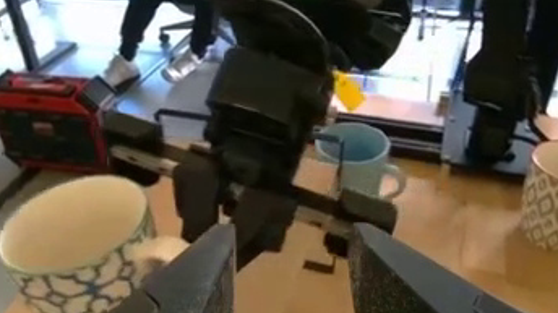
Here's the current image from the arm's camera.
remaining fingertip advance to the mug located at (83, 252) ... 18.3 centimetres
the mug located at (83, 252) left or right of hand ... left
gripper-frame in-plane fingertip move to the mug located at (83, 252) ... left by 10.7 centimetres, down by 11.1 centimetres
